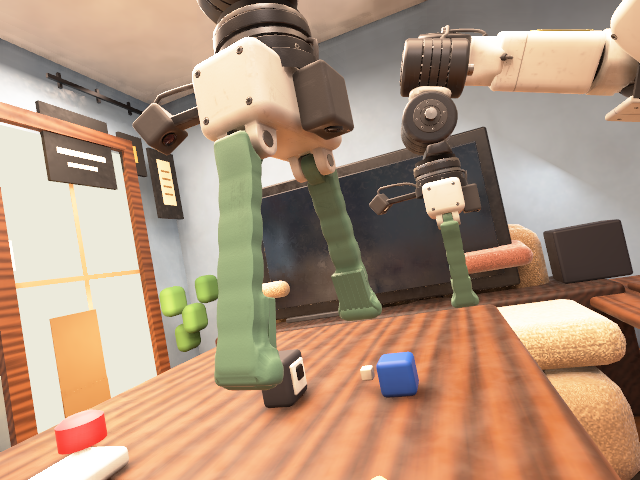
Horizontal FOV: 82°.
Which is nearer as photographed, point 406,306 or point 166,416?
point 166,416

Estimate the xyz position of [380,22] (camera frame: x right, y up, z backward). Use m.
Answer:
(0.489, 1.759, -2.991)

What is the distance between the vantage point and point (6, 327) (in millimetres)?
1916

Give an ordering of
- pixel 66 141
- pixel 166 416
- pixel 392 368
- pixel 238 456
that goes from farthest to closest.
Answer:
pixel 66 141 → pixel 166 416 → pixel 392 368 → pixel 238 456

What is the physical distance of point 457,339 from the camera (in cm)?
72.8

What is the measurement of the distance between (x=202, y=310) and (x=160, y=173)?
1.29m

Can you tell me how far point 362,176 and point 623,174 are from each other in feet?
5.93

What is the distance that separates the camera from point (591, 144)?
254.2cm

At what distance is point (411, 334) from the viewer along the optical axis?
0.84 meters

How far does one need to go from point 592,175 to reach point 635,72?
2.29 m

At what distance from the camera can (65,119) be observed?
8.196 ft

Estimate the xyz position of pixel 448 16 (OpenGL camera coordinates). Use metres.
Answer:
(0.982, 1.708, -2.826)

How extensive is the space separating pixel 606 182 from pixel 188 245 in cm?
344.4

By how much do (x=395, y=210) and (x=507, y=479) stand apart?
1913 mm

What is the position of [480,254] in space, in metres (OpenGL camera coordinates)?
(0.842, -0.076, -1.939)

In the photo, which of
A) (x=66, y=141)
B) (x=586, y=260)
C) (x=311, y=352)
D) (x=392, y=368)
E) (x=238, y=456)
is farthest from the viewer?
(x=66, y=141)

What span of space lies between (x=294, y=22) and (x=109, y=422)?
70.5cm

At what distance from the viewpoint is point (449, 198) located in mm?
472

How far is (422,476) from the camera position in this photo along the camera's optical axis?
32.9 centimetres

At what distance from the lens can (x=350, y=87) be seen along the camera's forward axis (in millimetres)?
3077

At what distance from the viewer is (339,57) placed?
3.10 metres

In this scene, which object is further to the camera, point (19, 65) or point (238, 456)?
point (19, 65)
